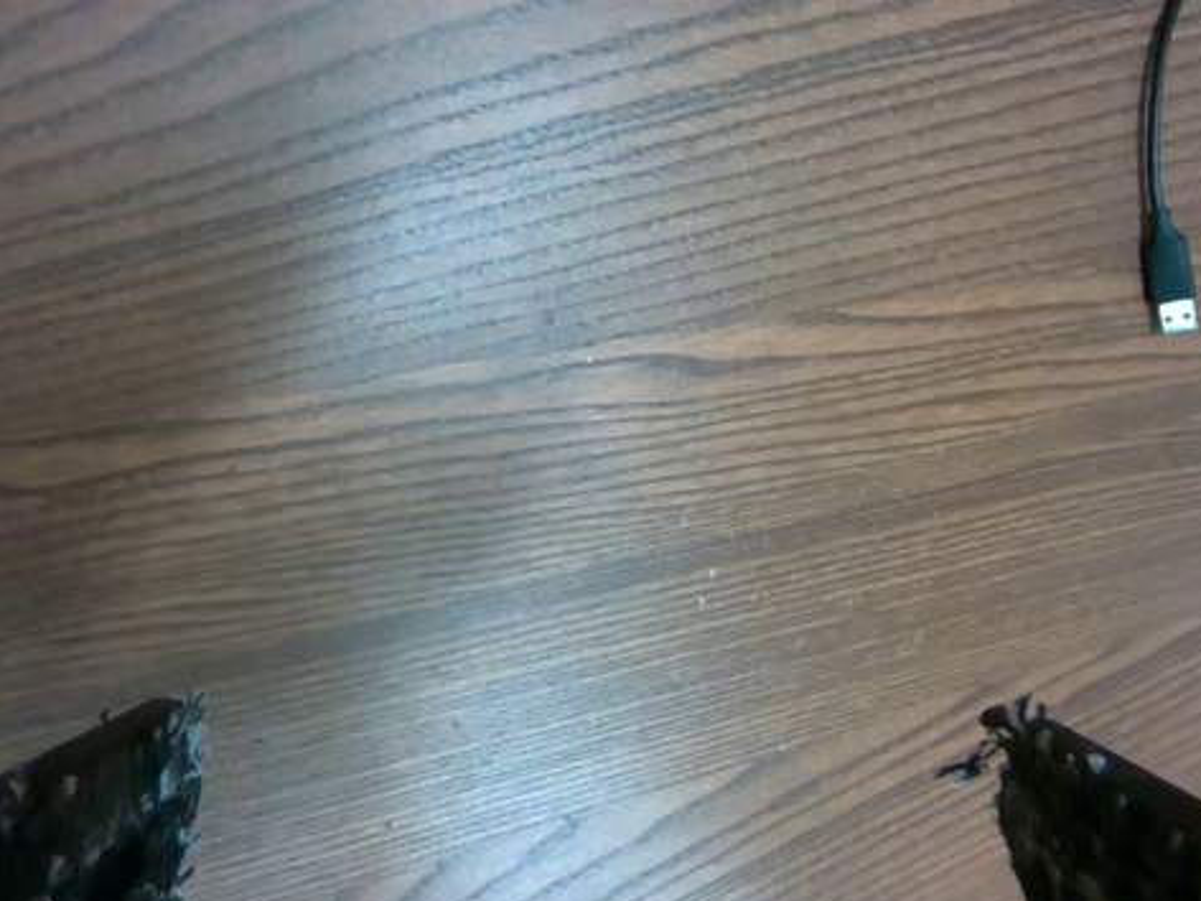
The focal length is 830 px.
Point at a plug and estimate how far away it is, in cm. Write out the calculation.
Pixel: (1164, 250)
Edge pixels: (1161, 209), (1173, 331)
Size in pixels = sqrt((1173 - 1161)^2 + (331 - 209)^2) = 123 px
Physical size: about 4.9 cm
Depth = focal length * physical size / size in pixels = 830 * 4.9 / 123 = 33.1 cm
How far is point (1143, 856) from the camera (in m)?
0.071
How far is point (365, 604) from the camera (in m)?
0.255
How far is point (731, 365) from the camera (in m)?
0.278
